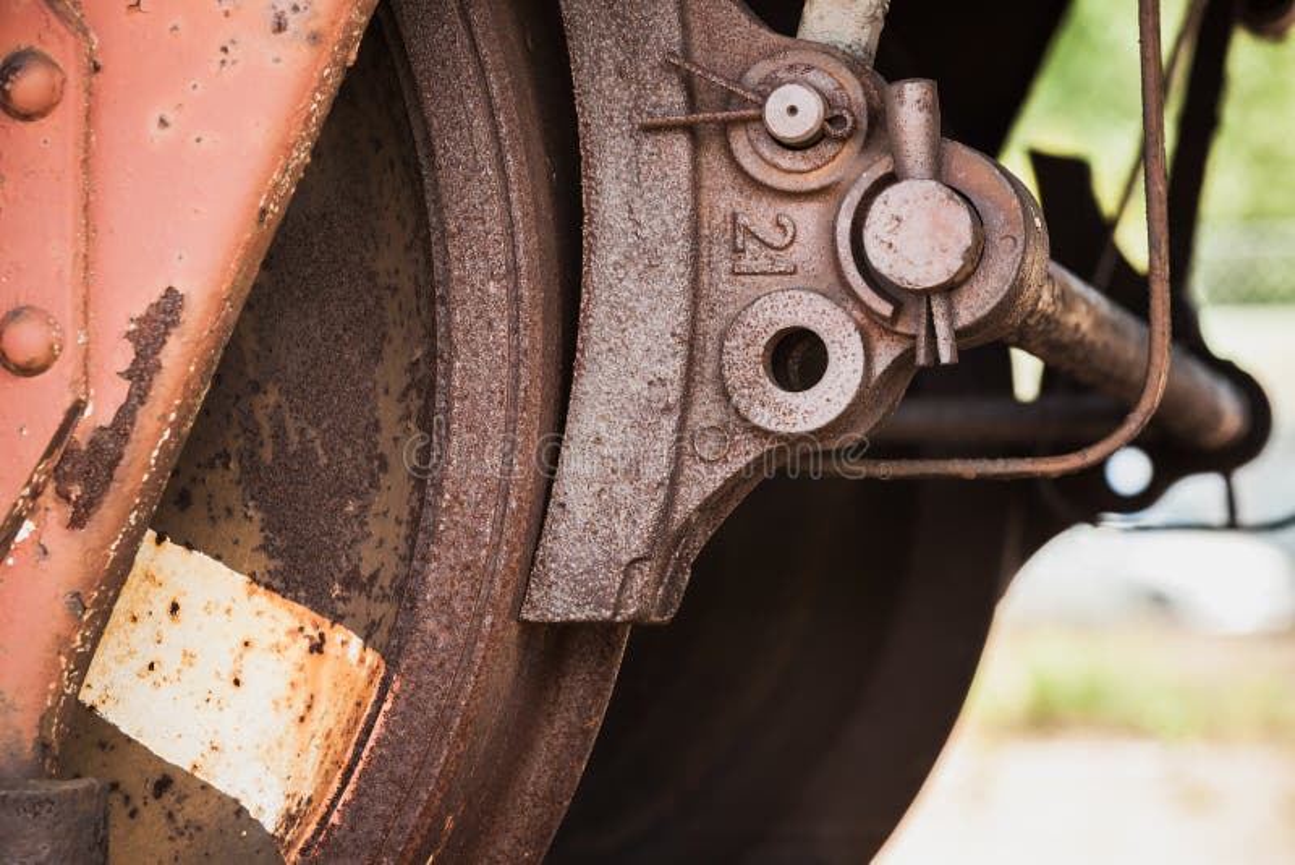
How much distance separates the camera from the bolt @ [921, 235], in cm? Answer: 102.9
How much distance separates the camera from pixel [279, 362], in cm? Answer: 112.6
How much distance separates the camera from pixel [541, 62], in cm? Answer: 112.4
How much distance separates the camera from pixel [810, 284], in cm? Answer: 105.5
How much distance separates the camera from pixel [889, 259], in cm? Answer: 103.1
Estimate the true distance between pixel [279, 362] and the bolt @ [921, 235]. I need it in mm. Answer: 299
